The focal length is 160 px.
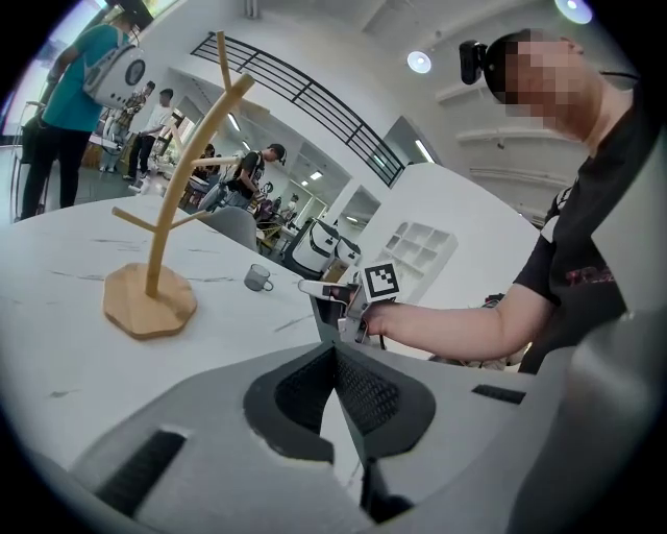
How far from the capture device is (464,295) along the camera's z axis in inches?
59.16

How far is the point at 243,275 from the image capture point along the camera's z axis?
411 mm

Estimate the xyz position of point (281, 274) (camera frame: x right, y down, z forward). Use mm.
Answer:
(-193, 32, 582)

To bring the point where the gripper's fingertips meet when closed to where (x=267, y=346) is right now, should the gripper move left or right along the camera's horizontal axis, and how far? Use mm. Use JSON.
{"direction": "left", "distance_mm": 132}

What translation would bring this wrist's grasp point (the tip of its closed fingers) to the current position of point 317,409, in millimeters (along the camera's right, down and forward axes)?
(-18, 38, -29)

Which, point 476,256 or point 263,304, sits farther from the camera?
point 476,256

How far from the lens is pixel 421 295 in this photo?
1929 mm

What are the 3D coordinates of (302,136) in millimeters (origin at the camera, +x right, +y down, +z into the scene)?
(-611, -2650, 2648)

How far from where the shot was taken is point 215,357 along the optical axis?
18.3cm

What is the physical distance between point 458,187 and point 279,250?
11.534ft

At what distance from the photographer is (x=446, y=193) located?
7.232 ft

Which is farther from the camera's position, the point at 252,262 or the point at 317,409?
the point at 252,262

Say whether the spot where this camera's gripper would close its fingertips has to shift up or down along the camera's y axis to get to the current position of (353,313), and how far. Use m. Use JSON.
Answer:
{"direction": "down", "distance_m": 0.025}

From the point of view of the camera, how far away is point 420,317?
0.253 meters

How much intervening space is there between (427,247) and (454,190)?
1226mm

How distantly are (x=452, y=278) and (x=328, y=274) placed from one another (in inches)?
79.68

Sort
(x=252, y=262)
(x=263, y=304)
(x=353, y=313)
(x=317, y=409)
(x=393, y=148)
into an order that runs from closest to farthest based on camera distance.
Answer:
(x=317, y=409) → (x=353, y=313) → (x=263, y=304) → (x=252, y=262) → (x=393, y=148)

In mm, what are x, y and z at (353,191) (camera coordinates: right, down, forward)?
(485, -1737, 3437)

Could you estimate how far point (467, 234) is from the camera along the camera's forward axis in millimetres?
1719

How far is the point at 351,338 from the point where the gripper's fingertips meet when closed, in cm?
17.1

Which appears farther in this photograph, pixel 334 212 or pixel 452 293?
pixel 334 212

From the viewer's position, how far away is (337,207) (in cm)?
347.8

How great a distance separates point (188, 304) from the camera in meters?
0.208

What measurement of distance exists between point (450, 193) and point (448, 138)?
3.029m

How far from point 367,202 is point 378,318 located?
407.3 cm

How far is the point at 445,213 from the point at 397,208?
1041 mm

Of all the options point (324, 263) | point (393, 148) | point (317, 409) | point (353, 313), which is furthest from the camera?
point (393, 148)
